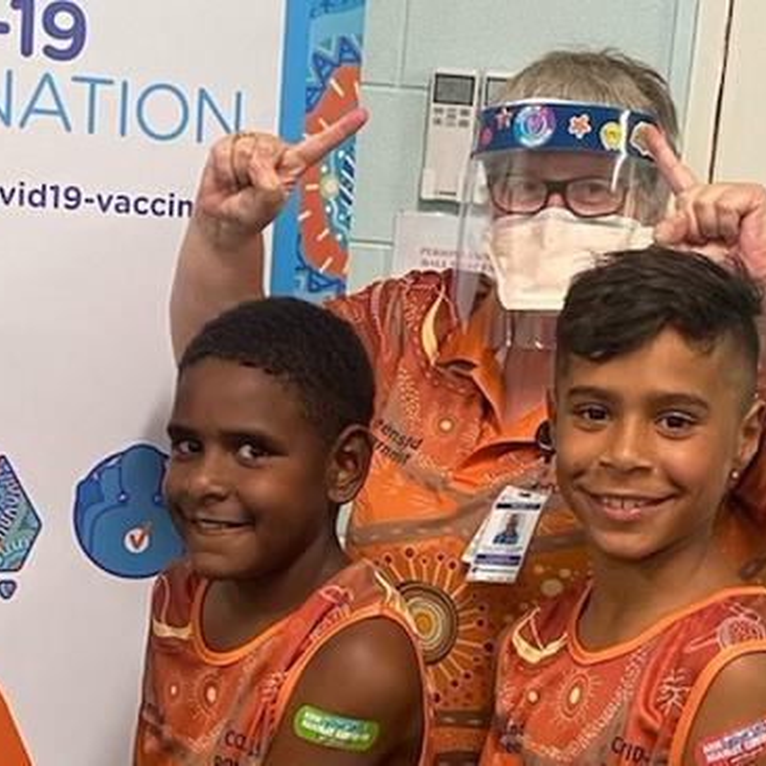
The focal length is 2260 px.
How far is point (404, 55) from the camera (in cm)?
272.5
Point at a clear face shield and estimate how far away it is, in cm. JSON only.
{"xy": [549, 210], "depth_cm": 216.3}
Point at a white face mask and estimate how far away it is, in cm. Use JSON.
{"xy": [551, 254], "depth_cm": 214.5}
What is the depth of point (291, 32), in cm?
239.3
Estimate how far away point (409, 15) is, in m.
2.72
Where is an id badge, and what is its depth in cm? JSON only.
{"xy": [505, 536], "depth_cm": 212.2}
